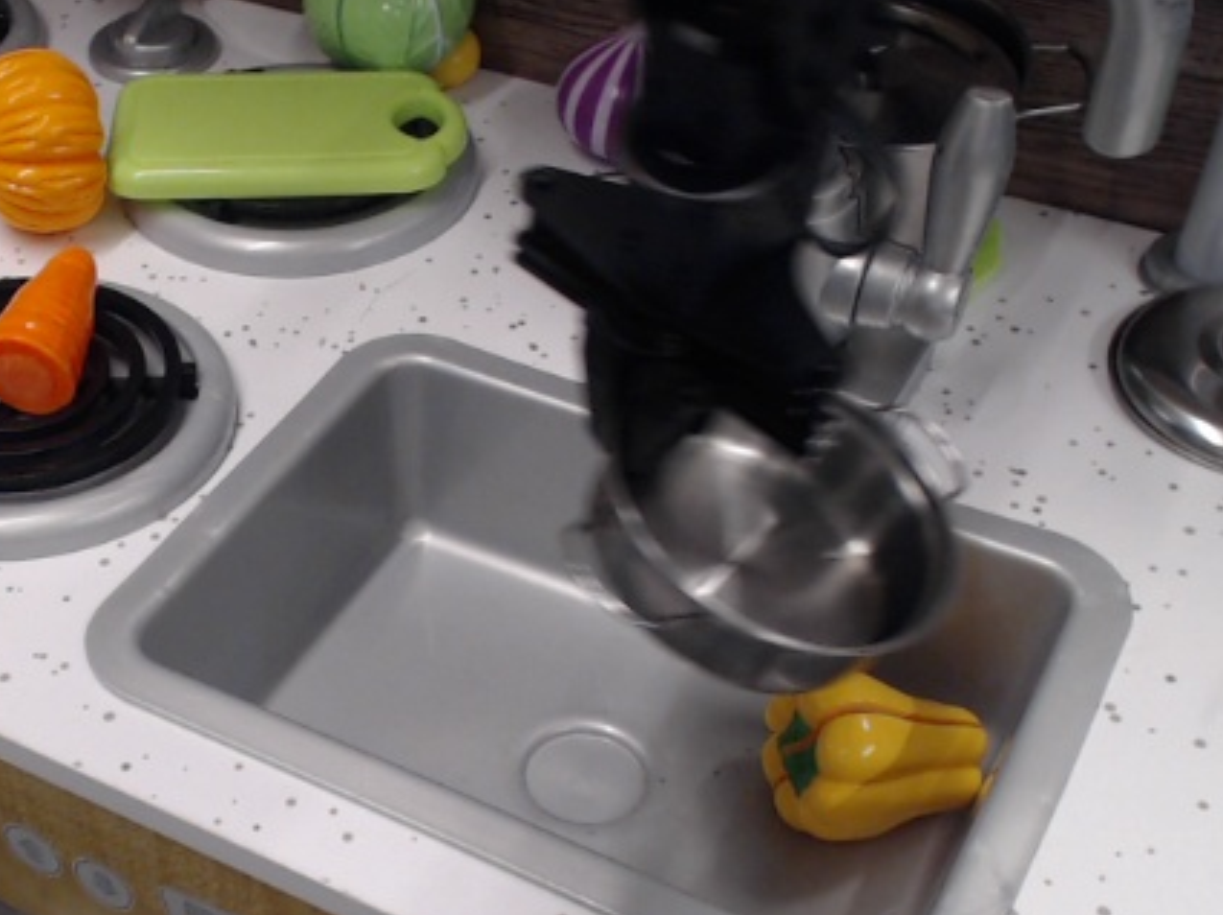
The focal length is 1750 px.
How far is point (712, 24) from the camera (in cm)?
37.5
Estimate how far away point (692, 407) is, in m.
0.45
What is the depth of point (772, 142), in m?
0.40
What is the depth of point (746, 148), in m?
0.39
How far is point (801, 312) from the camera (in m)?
0.43
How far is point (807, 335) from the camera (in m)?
0.43
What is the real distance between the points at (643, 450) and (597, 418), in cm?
1.7
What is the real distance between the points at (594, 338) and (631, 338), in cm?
1.1
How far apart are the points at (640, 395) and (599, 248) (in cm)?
5.7
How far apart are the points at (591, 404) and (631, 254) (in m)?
0.06
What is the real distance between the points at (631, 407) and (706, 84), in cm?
12.4
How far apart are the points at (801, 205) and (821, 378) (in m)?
0.05
